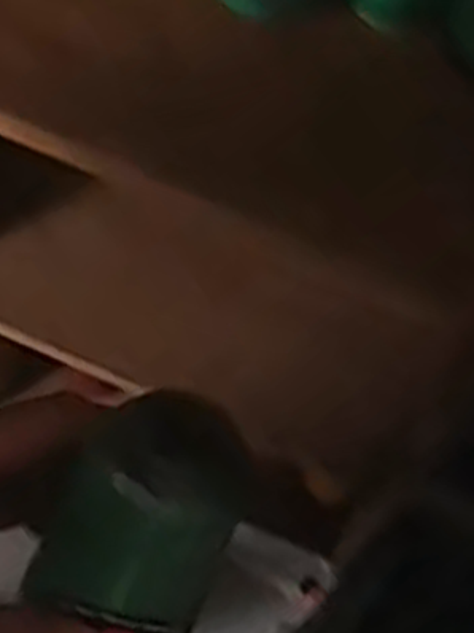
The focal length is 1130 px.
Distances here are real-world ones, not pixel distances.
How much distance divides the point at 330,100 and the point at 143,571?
230 millimetres

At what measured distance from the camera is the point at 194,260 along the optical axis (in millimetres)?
693

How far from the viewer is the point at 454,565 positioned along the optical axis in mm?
523

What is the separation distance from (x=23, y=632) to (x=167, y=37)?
230 millimetres

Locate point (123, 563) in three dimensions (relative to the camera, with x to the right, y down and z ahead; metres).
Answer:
(-0.030, 0.065, 0.318)

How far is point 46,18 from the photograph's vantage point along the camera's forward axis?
43.0 cm

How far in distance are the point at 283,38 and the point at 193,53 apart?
37mm

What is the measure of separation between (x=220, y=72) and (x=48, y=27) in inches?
2.79

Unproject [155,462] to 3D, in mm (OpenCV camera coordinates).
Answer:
(-22, 38, 310)

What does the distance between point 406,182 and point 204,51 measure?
0.121 metres

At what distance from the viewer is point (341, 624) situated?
0.527 meters

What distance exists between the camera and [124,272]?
2.301 feet

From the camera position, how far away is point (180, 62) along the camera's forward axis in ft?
1.467

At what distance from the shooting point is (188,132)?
468mm

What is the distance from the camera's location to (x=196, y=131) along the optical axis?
0.468 m

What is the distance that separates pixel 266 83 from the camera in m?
0.461

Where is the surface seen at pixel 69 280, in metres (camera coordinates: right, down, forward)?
(-0.104, -0.023, 0.709)

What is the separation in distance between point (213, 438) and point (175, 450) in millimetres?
11
